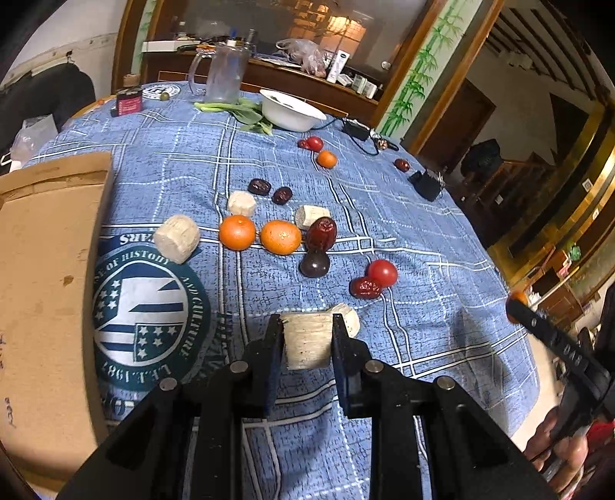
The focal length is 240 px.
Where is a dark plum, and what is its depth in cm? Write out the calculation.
Location: (314, 264)
Endpoints: (299, 263), (330, 265)
Size in pixels = √((330 − 299)² + (265 − 263)²) = 31 px
Physical size ≈ 2.8 cm
Distance = focal length × physical size / size in pixels = 240 × 2.8 / 31 = 21.7 cm
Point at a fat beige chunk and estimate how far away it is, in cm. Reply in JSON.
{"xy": [177, 239], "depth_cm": 15.9}
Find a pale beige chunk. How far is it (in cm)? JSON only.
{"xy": [306, 340], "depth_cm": 10.9}
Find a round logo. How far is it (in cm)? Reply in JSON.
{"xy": [150, 312], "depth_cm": 14.2}
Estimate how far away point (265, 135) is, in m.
0.356
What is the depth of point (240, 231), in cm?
19.4
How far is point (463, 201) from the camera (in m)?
2.671
